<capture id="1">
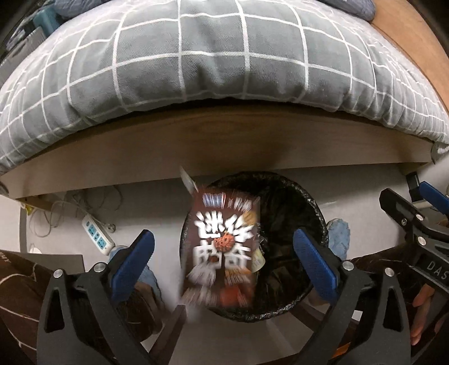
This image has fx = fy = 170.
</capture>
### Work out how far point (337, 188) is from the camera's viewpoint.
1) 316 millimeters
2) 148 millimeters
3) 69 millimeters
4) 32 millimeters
1)

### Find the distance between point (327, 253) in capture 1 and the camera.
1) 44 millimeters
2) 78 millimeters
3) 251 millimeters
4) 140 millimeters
2)

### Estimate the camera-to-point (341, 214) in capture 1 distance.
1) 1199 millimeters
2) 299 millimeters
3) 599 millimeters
2)

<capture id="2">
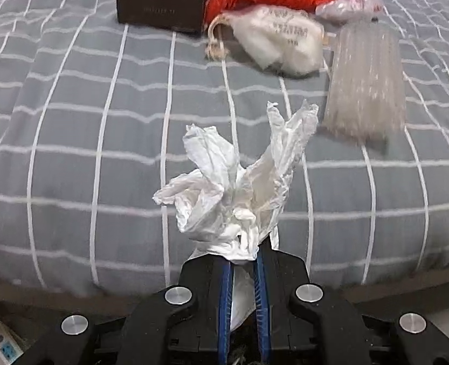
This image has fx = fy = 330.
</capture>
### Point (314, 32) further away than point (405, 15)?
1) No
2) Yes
1)

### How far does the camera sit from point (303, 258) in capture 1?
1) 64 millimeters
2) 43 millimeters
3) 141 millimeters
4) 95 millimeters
4)

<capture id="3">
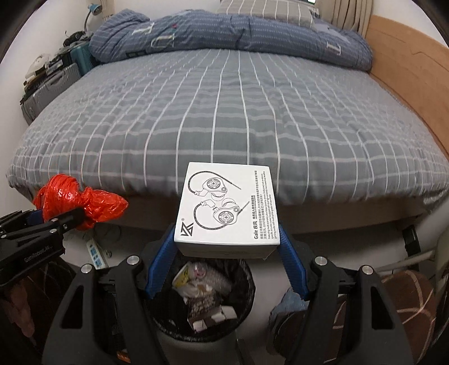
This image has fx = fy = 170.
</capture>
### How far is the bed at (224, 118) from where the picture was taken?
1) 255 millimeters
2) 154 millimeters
1)

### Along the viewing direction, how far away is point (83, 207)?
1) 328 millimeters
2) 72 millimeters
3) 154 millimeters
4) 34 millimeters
3)

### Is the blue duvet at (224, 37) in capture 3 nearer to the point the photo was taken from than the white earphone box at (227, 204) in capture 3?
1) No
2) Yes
1)

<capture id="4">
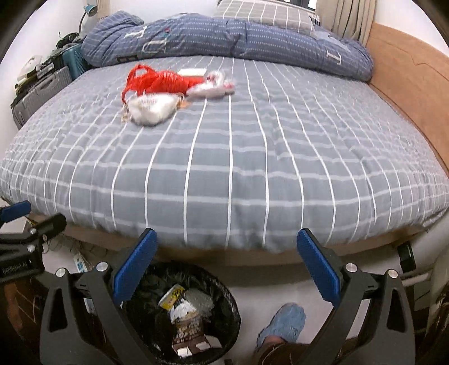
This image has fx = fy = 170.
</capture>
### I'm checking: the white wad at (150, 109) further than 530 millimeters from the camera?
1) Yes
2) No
2)

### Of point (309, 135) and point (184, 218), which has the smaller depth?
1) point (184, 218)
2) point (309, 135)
1)

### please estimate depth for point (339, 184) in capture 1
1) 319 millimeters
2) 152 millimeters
1)

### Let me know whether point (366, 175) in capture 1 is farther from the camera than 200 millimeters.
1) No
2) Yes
2)

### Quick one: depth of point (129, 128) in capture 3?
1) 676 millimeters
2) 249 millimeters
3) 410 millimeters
2)

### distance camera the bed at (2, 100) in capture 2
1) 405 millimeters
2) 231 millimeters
2)

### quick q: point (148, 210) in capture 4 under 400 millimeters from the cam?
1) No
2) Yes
2)

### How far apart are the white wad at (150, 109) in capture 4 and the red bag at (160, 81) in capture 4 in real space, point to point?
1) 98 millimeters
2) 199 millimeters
1)

